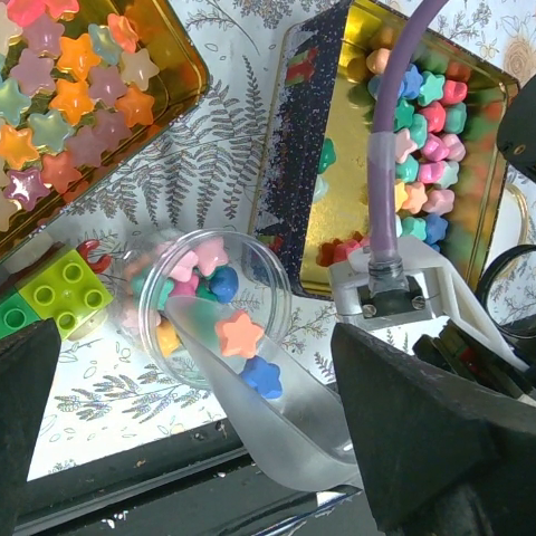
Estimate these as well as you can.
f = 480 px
Q1. What is the forward (approach-axis) distance from the jaw tips to the jar? I need it in cm. Just the number.
A1. 8.7

Q2. Need to know: does aligning with the translucent scoop require a leftward move of the jaws? Yes or no?
A2. no

Q3. Which way, and how far, should the hand shift sideways to be centered on the jar? I need it in cm.
A3. 1.7 to the left

